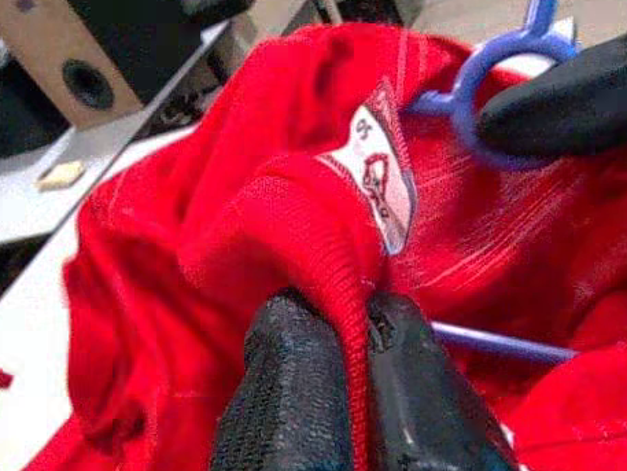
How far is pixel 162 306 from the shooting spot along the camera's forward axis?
170mm

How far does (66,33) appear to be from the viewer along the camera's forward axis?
97.1 cm

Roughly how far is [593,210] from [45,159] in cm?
111.0

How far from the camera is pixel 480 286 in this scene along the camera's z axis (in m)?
0.167

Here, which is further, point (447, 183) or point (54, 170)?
point (54, 170)

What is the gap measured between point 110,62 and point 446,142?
0.946 meters

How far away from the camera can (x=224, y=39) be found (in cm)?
122.0

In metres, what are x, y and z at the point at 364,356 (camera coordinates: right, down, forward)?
(0.006, 0.016, 0.071)

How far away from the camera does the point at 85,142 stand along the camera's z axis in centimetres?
105.1

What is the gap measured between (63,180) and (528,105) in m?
0.906

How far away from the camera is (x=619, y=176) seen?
16.7cm

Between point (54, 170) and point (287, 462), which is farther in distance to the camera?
point (54, 170)

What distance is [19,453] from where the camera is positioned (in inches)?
14.98

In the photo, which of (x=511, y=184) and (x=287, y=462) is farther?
(x=511, y=184)

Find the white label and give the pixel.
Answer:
(382, 184)

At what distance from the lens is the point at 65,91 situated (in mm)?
1063

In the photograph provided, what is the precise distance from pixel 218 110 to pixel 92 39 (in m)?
0.927

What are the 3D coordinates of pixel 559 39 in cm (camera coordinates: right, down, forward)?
(6.6, -5.3, 15.6)
